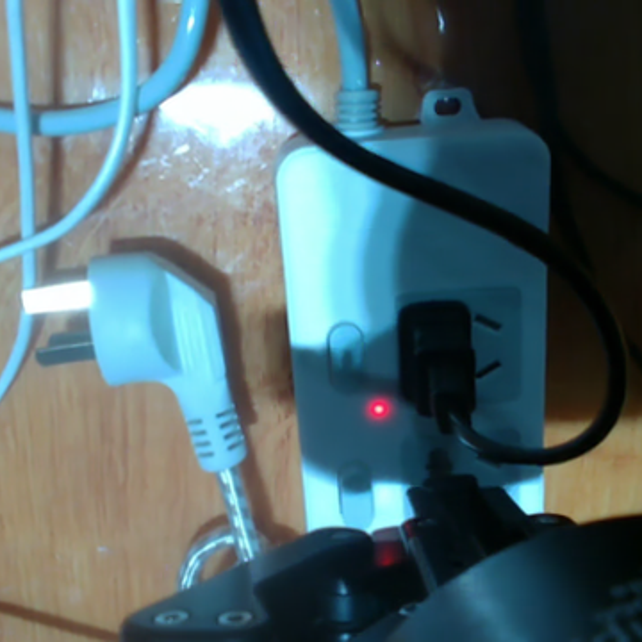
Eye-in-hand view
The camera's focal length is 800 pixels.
Operator: Suppose the white plug at 152,341 gets packed so it sits right over the red light. In the photo, does the white plug at 152,341 move left or right?
Robot: right
Operator: To hold on to the white plug at 152,341 for as long as possible while panning, which way should the camera go, right or left?
Robot: left
